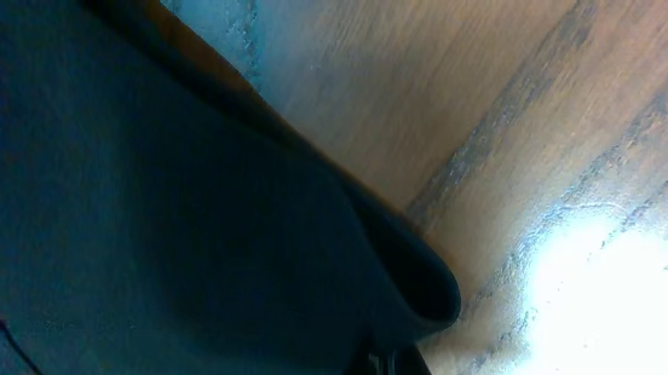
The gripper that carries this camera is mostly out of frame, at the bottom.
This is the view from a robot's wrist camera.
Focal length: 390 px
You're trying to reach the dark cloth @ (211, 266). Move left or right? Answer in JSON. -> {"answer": "left"}
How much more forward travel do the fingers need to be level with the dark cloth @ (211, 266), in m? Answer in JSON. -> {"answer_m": 0.007}
